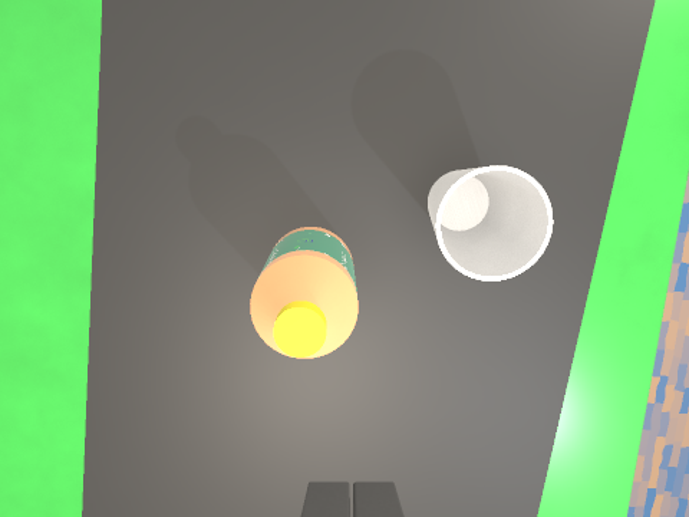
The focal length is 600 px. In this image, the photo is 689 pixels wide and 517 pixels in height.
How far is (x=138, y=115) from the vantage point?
0.457 m

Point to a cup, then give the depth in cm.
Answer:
(490, 220), 46.1 cm

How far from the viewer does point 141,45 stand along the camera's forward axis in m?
0.446

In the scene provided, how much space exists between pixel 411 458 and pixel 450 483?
42mm

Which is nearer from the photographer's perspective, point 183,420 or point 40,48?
point 40,48

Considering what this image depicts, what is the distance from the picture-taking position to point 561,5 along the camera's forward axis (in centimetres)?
44.4

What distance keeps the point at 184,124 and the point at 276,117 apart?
71 mm

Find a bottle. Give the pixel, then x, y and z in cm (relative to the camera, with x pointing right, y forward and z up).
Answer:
(306, 295), at (-2.3, 35.4, -2.2)

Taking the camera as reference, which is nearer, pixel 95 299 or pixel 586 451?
pixel 95 299

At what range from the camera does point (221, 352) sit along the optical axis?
50.0 centimetres

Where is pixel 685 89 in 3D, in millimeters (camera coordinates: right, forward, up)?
(259, 460, 128)

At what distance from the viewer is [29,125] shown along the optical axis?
0.459m

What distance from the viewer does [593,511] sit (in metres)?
0.540

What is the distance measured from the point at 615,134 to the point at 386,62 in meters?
0.185

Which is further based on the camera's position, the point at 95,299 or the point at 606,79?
the point at 95,299

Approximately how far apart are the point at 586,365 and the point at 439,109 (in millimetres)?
247

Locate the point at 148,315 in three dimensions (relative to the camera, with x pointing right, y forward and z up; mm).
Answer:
(-162, 492, -47)

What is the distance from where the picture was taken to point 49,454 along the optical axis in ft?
1.707

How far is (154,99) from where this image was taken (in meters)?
0.455
